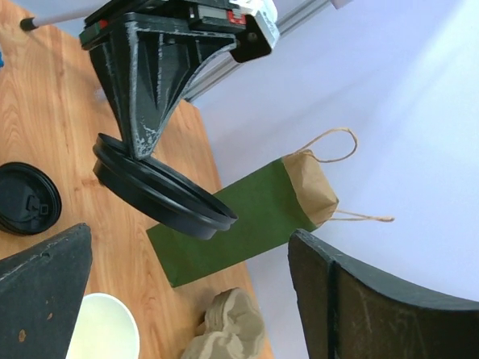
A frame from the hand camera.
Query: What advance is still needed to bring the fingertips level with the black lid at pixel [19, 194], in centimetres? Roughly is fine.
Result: About 18 cm.
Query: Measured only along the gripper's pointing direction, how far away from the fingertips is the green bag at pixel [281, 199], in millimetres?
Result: Approx. 214 mm.
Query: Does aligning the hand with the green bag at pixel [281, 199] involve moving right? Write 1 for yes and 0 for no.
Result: 1
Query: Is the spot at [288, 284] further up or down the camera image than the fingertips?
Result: In the camera image, the spot at [288, 284] appears further down.
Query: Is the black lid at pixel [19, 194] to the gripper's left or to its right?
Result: Easy: left.
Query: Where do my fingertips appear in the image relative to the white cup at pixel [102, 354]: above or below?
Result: The fingertips appear above the white cup at pixel [102, 354] in the image.
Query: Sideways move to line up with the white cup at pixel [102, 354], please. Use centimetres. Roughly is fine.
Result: 9 cm left to line up with the white cup at pixel [102, 354].
